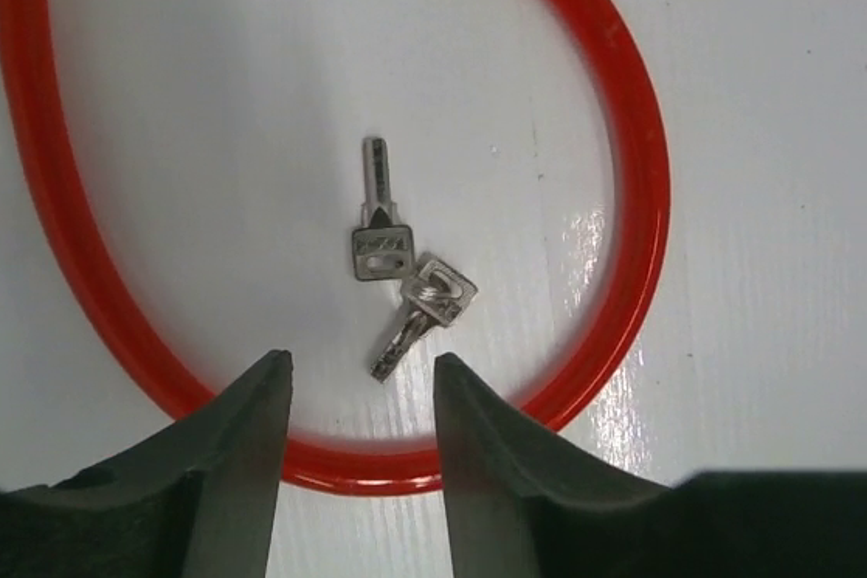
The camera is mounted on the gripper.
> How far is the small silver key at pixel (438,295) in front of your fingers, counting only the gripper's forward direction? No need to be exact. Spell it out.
thirty-four millimetres
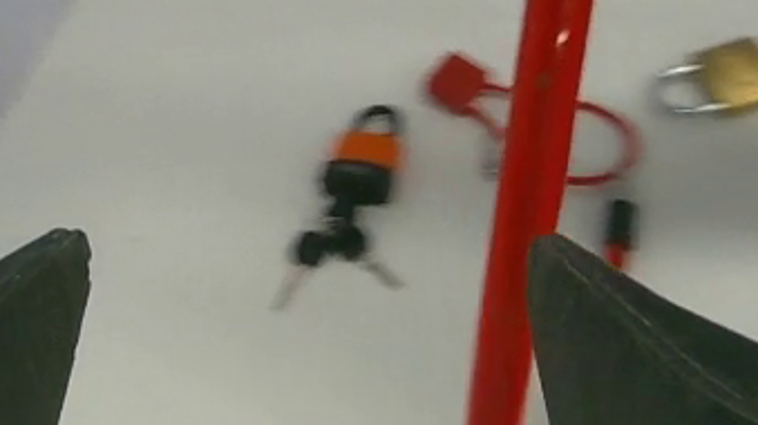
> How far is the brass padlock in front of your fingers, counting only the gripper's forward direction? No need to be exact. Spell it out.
two hundred sixty-eight millimetres
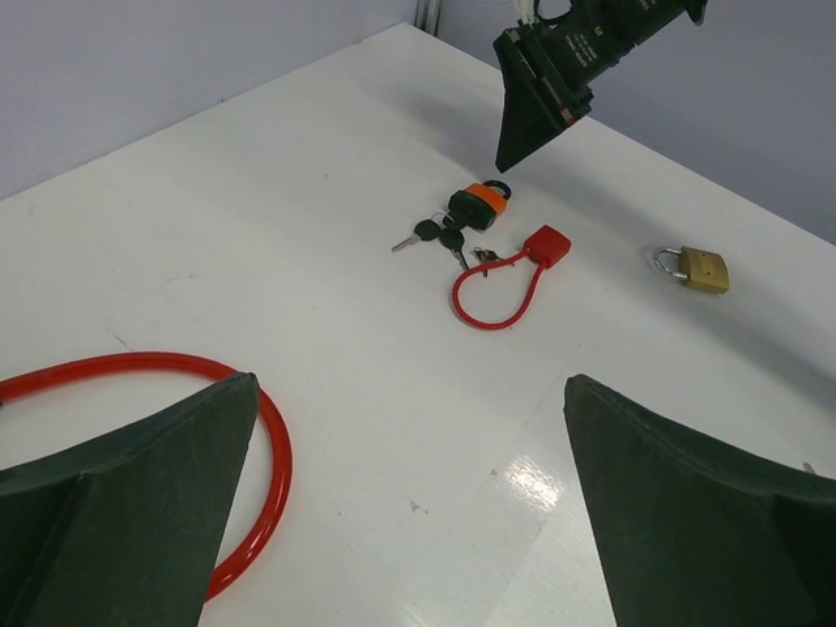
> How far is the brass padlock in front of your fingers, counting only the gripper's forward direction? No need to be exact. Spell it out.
two hundred sixty-six millimetres
